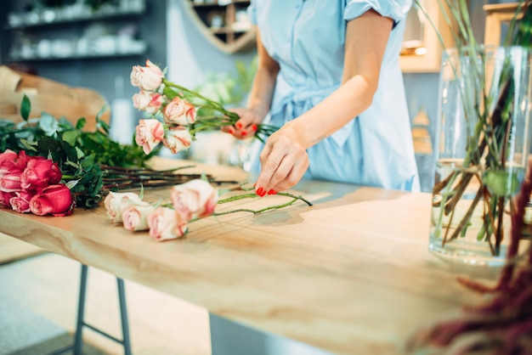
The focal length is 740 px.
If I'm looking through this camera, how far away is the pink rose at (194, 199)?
Roughly 37.3 inches

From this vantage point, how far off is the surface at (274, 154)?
Roughly 44.8 inches

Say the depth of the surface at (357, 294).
Roughly 33.7 inches

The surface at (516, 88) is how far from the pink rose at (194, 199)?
Roughly 16.5 inches

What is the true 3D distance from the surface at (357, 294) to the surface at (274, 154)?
Roughly 13.5 inches

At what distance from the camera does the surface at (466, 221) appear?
Roughly 36.8 inches

